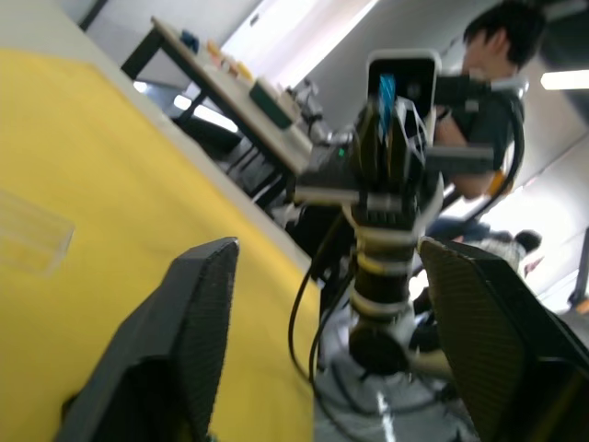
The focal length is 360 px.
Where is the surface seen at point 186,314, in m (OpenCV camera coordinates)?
(-0.018, 0.017, 0.064)

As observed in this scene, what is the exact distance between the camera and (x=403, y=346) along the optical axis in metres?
0.335

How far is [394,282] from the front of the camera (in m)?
0.305

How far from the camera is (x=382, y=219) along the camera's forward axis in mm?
263

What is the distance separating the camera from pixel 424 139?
209 mm

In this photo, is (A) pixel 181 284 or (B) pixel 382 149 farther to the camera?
(B) pixel 382 149

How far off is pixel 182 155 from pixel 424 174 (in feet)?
1.519

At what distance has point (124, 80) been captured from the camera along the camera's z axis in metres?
0.651

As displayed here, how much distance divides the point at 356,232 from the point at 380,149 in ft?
0.401

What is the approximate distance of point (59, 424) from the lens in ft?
0.606

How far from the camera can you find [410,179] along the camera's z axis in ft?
0.681

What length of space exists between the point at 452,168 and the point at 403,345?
0.197 meters

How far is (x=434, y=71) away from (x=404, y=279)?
0.549ft

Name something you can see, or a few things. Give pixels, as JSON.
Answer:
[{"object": "person", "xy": [501, 55]}]

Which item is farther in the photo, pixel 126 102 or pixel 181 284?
pixel 126 102

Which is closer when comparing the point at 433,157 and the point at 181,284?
the point at 181,284

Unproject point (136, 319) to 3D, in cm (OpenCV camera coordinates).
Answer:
(-2.8, 1.8, 6.5)

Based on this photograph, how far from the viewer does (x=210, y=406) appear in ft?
0.246
